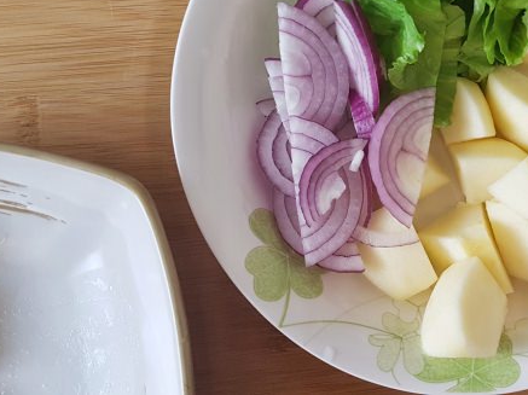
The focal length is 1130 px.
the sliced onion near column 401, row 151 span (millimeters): 48
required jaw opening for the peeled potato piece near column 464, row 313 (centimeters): 2.9
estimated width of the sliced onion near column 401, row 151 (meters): 0.021
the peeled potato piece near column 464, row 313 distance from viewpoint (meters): 0.411
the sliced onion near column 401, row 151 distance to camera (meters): 0.430
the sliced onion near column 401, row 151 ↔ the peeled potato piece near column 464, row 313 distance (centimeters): 6.6
